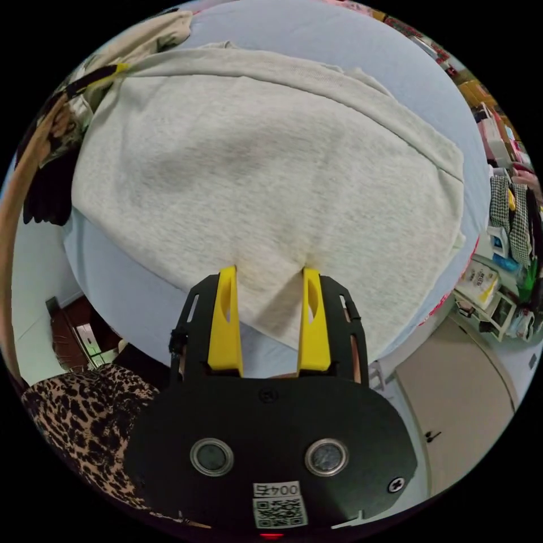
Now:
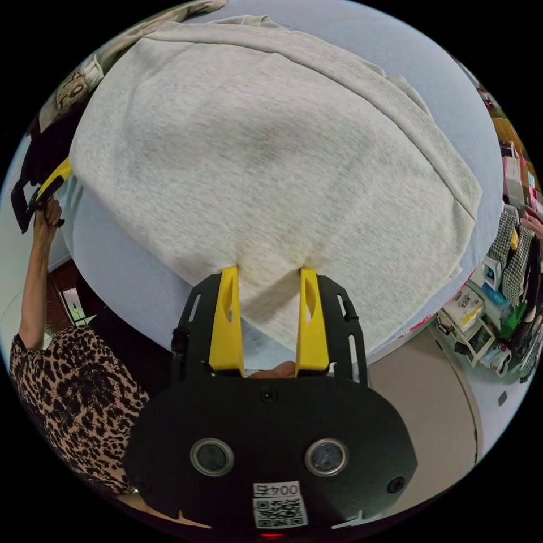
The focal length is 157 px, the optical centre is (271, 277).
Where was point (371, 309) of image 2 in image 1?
[383, 296]
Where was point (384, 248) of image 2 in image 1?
[380, 230]
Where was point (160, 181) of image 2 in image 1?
[160, 205]
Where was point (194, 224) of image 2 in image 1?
[195, 239]
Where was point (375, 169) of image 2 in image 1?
[352, 156]
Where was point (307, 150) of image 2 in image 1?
[286, 153]
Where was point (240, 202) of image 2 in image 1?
[234, 212]
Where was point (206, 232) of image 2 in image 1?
[207, 246]
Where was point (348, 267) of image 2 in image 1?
[349, 256]
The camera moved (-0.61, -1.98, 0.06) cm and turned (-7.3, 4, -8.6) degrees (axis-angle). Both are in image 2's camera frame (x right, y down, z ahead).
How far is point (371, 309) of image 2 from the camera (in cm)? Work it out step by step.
Match in image 1: (383, 296)
Lens distortion: too large to triangulate
Depth ≈ 16.9 cm
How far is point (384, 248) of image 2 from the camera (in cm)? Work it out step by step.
Match in image 1: (380, 230)
Lens distortion: too large to triangulate
Depth ≈ 14.1 cm
